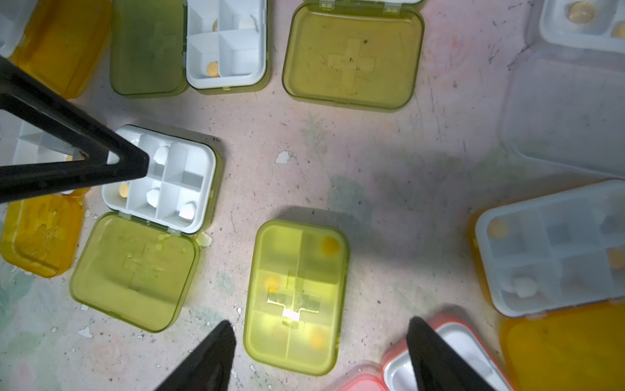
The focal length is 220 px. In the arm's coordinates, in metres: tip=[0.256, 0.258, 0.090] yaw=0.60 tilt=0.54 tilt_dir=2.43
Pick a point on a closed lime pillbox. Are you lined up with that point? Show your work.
Closed lime pillbox: pixel (297, 298)
Going straight down, the gripper lands at: (328, 285)
Error right in the image ≈ -0.021 m
Error up in the image ≈ -0.009 m
Image right, in the arm's axes = (cos(yaw), sin(yaw)) = (cos(0.60), sin(0.60)) = (0.825, 0.565)
Image up, in the arm's axes = (-sin(yaw), cos(yaw)) = (-0.565, 0.825)
Move = error right × image right + error up × image up = -0.021 × (0.825, 0.565) + (-0.009) × (-0.565, 0.825) = (-0.012, -0.019) m
Target = tip + move = (0.256, 0.258) + (-0.012, -0.019) = (0.244, 0.239) m
Length of the move = √((-0.012)² + (-0.019)²) = 0.022 m
Lined up (within 0.02 m)? 0.022 ≥ 0.02, so no
